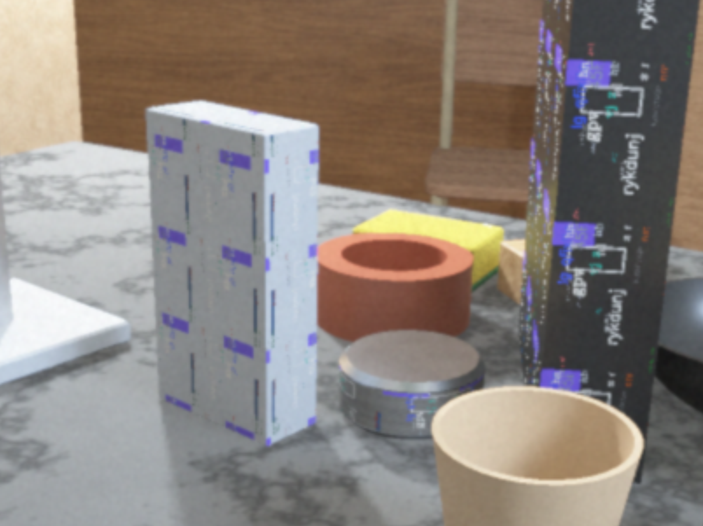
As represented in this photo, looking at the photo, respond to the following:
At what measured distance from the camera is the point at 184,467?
1.815ft

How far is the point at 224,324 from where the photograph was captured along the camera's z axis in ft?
1.89

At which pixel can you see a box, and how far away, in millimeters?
(607, 159), 487 millimeters

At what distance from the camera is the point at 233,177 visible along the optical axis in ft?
1.78

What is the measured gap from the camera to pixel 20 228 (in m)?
0.96

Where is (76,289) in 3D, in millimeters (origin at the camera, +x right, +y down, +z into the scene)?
(-205, 20, 810)

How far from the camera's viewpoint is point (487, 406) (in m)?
0.46

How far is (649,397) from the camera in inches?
20.51

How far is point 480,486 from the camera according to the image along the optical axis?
15.41 inches

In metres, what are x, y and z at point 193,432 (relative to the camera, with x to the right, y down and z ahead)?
(-0.087, 0.094, 0.590)

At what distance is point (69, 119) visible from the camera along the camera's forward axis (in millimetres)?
1299
